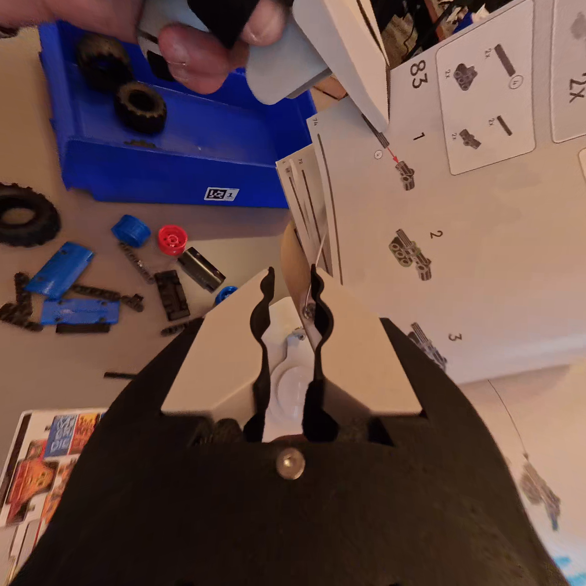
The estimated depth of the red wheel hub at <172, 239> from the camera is 29.2 centimetres.
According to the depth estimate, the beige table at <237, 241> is 34.9 centimetres from the camera.
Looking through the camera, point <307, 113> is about 36.0 centimetres away.
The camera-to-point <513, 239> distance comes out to 10.5 centimetres.
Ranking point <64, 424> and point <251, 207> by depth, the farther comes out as point <251, 207>.
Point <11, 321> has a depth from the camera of 21.2 centimetres.
